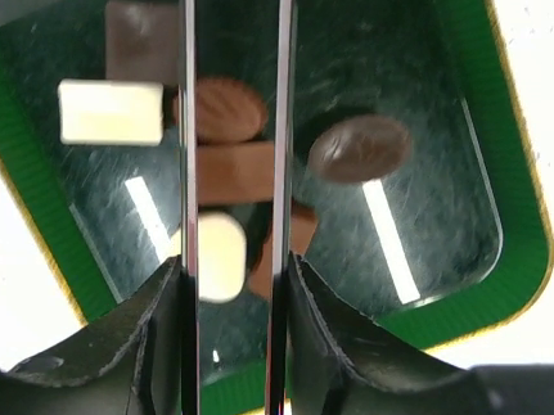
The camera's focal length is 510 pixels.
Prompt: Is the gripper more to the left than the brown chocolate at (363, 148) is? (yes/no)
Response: yes

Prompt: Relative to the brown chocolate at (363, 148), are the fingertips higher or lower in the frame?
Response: lower

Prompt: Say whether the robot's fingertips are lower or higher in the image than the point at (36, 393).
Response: higher

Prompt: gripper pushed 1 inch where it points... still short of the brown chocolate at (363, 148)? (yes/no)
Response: yes

